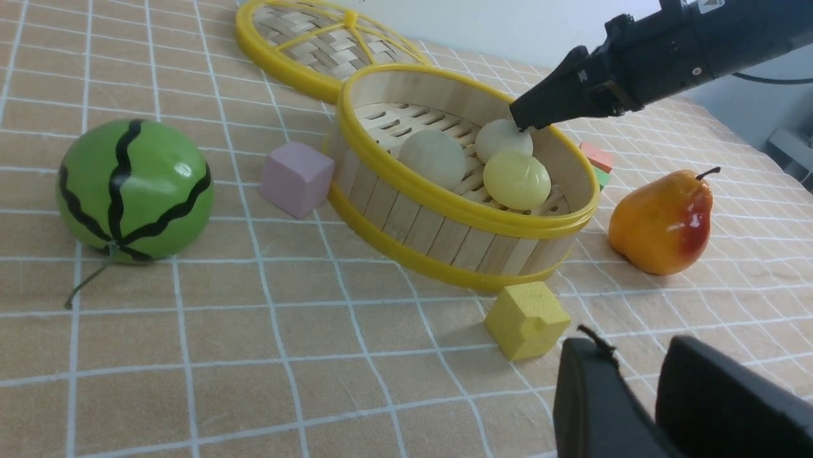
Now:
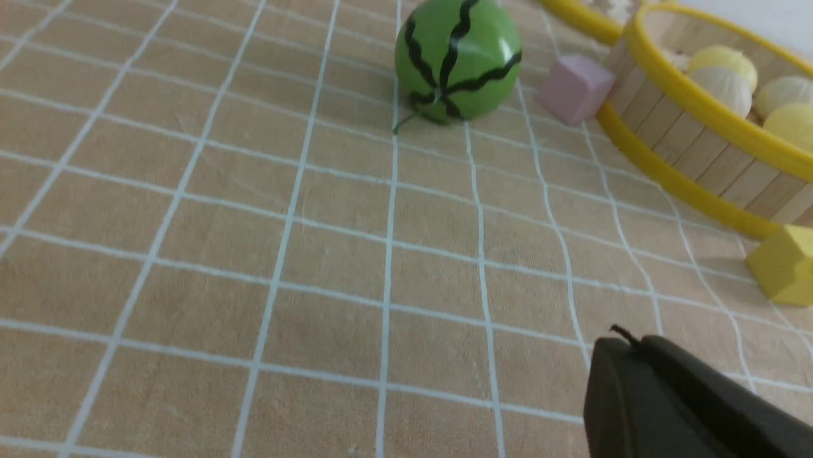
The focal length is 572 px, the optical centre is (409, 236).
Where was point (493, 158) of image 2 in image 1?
[209, 290]
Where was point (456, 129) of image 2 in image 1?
[162, 265]
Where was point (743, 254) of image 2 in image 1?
[482, 315]
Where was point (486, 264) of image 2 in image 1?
[201, 444]
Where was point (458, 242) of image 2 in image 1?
[162, 428]
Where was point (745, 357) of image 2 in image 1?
[489, 443]
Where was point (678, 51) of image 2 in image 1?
[404, 104]
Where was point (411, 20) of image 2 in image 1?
[64, 167]
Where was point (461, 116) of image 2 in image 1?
[154, 258]
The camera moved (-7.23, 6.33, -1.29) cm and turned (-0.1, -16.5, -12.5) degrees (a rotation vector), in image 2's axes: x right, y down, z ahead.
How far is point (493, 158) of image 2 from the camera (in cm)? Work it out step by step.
Match in image 1: (209, 290)
Lens distortion: small
Corrected for the turn = (209, 290) rotated by (0.1, 16.5, 12.5) degrees = (374, 261)
Disparity in x = 374 - 493 = -119 px
Pixels from centre = 374 - 409 = -35 px
Depth = (focal length * move right - pixels from centre * move ahead) / disparity = (572 * (-7.23) - (-35) * (-1.29)) / (-119) = (-4135.56 - 45.15) / (-119) = -4180.71 / (-119) = 35.1 cm
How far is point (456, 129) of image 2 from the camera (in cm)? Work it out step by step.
Match in image 1: (162, 265)
Lens distortion: small
Corrected for the turn = (162, 265) rotated by (0.1, 16.5, 12.5) degrees = (339, 229)
Disparity in x = 339 - 456 = -117 px
Pixels from centre = 339 - 409 = -70 px
Depth = (focal length * move right - pixels from centre * move ahead) / disparity = (572 * (-7.23) - (-70) * (-1.29)) / (-117) = (-4135.56 - 90.3) / (-117) = -4225.86 / (-117) = 36.1 cm
